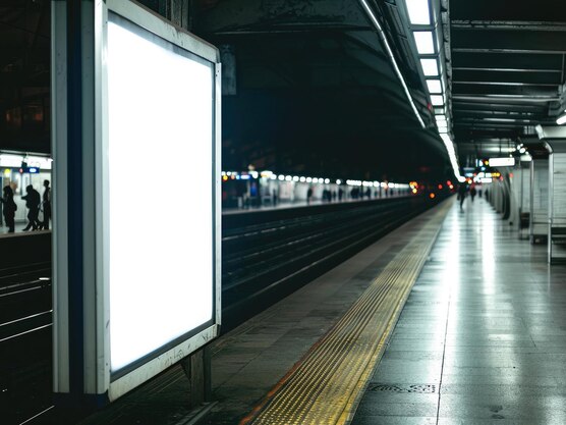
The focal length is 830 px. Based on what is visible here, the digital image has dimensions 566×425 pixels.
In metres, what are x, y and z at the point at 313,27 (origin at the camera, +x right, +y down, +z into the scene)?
(0.42, -2.58, 11.63)

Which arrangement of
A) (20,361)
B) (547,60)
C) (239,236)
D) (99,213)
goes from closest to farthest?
1. (99,213)
2. (20,361)
3. (547,60)
4. (239,236)

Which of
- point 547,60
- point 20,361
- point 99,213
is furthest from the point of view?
point 547,60

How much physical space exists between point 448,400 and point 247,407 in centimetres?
154

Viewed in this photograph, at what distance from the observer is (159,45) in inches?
181

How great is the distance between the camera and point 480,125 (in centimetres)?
2188

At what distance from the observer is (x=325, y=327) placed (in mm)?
10041

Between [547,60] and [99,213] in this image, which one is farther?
[547,60]

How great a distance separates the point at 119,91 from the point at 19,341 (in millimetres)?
7985

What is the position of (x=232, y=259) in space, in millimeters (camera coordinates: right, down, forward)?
(-1384, 1286, 22887)

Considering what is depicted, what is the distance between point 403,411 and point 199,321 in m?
1.71

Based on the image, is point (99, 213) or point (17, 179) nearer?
point (99, 213)

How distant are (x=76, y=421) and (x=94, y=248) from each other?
3.40 metres

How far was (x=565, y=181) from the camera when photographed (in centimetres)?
1719

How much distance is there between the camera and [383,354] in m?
8.24

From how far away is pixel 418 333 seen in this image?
9.42 metres

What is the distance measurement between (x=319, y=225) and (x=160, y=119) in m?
41.7

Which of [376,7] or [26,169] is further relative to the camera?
[26,169]

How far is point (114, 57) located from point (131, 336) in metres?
1.43

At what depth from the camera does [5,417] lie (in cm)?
710

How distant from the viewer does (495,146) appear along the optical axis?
120 ft

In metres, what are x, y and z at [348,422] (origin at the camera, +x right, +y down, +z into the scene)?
(0.45, 1.43, 5.71)

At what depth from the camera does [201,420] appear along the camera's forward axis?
5.88m
